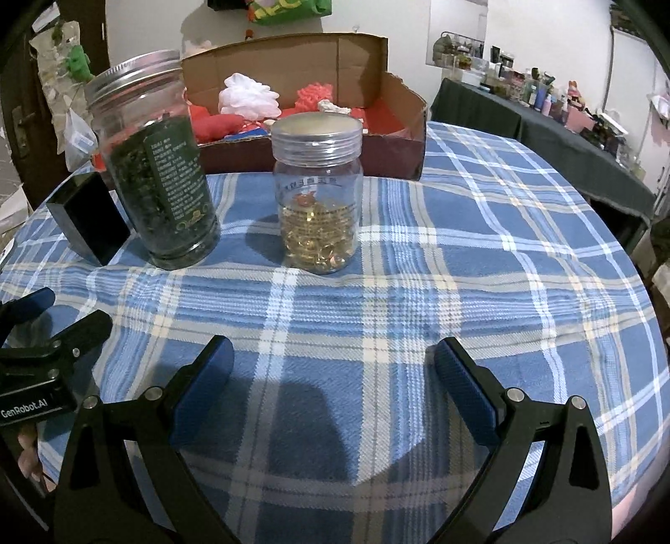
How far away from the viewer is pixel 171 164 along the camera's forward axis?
0.104 meters

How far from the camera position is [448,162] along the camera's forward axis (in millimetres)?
246

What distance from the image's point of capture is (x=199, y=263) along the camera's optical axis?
14.5 cm

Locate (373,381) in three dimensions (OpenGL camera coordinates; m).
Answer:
(0.017, -0.049, -0.101)

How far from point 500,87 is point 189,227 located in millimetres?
1234

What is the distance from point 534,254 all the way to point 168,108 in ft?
0.801

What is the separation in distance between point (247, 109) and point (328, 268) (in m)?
0.300

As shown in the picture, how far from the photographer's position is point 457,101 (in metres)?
0.819

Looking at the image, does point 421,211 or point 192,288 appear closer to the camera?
point 192,288

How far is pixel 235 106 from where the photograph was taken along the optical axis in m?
0.293

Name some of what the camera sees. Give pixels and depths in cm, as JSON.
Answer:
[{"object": "white puff", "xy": [247, 98], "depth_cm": 29.5}, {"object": "box", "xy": [293, 59], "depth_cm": 31.6}, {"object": "blue plaid tablecloth", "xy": [461, 293], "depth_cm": 12.7}]

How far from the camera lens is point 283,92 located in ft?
1.183

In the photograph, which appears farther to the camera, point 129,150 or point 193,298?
point 193,298

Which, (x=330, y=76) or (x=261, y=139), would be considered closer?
(x=261, y=139)

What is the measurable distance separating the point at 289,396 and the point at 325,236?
7.7 cm

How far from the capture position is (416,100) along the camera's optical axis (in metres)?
0.181

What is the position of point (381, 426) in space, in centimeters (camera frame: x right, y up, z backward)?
(1.9, -6.4, -8.7)

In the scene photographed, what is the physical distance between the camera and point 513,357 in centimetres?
10.2
